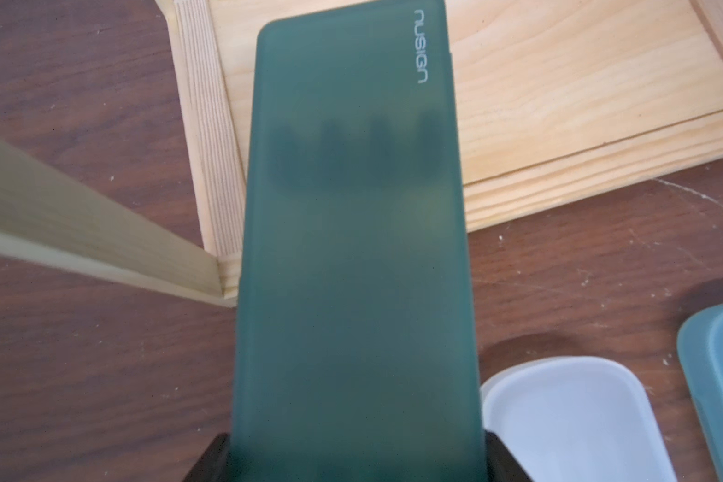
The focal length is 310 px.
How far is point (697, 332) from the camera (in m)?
0.15
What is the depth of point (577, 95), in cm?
17.2
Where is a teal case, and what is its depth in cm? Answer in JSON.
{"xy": [339, 119], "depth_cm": 10.3}
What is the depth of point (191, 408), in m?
0.16
